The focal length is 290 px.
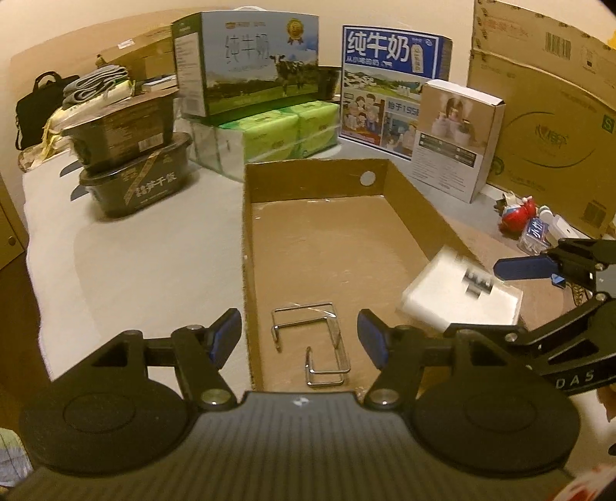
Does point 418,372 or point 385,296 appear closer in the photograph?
point 418,372

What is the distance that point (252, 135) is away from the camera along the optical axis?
41.7 centimetres

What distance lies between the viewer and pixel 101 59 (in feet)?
2.741

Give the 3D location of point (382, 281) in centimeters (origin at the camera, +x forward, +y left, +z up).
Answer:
(29.6, -8.7, -4.0)

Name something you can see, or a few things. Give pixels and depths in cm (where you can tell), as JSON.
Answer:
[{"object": "cardboard tray", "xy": [420, 208], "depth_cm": 33.1}, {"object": "wire rack", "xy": [335, 332]}]

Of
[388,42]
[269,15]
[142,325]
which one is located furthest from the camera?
[388,42]

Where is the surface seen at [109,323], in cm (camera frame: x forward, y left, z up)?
(24.7, 20.2, -8.4)

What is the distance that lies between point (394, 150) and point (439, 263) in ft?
1.443

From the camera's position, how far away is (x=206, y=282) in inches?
11.70

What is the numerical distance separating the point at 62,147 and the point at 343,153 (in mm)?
901

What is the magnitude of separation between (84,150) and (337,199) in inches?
15.28

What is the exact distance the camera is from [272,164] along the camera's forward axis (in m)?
0.376

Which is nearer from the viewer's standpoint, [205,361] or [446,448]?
[446,448]

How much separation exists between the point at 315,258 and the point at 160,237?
0.691 feet

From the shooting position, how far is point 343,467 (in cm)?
4.0

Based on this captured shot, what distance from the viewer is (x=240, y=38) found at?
372mm

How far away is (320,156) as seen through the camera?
1.814 feet

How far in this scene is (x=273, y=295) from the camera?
279 millimetres
